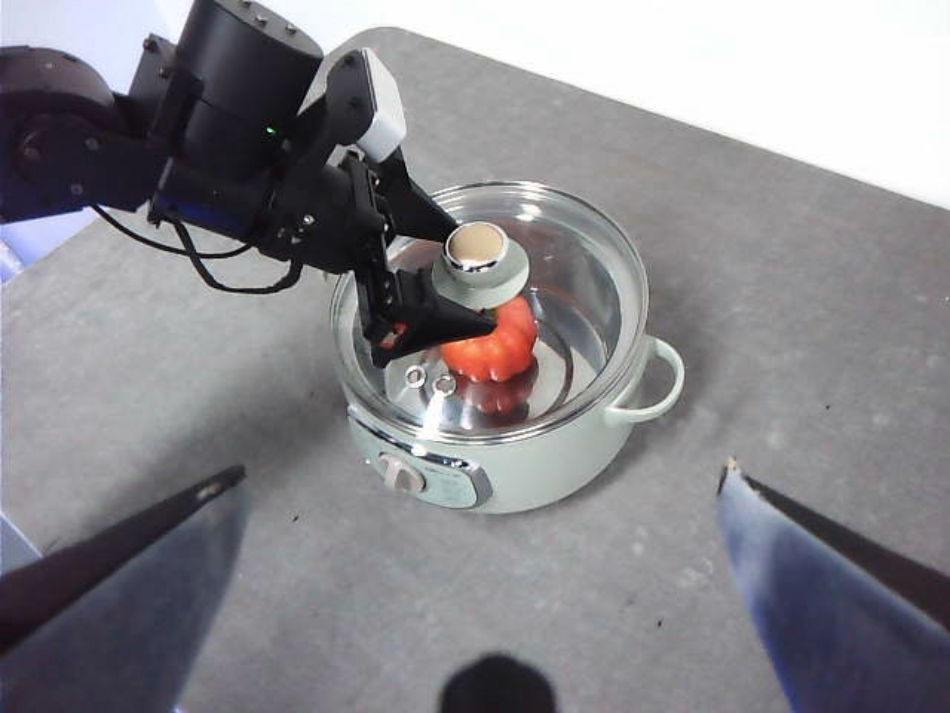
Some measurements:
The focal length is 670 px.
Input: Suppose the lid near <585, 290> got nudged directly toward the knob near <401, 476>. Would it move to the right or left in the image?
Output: Left.
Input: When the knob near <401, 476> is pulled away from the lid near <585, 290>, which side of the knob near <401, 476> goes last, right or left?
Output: Right.
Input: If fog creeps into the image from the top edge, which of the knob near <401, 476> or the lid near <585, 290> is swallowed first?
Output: The lid.
